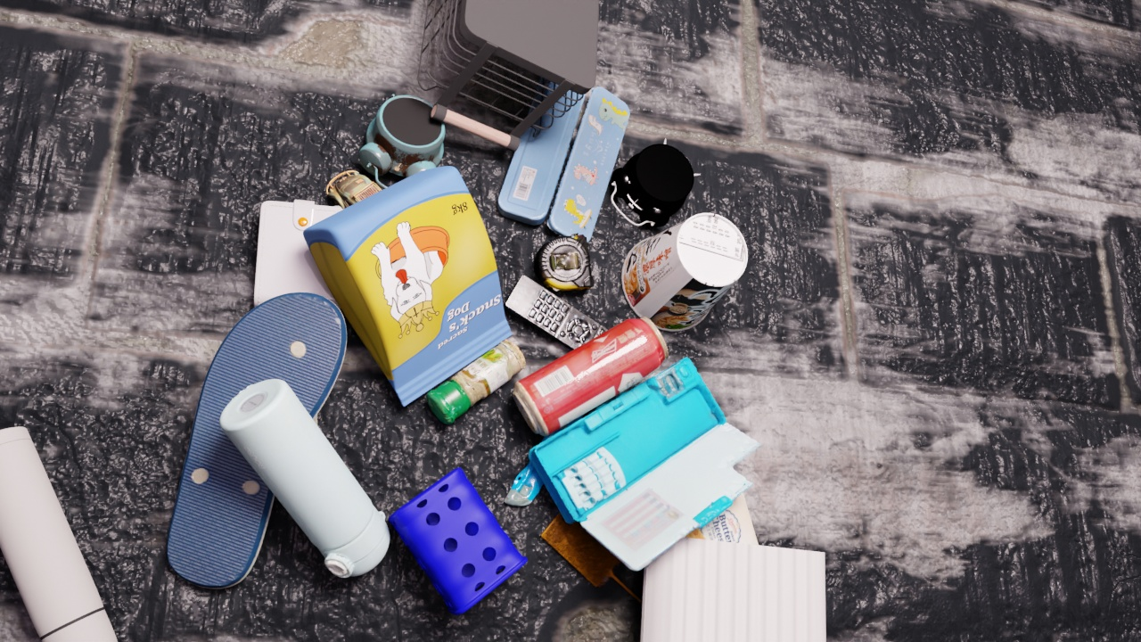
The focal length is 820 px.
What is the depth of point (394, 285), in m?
0.805
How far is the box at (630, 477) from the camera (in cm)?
89.3
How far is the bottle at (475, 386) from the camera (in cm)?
88.2
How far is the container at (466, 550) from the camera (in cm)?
81.2
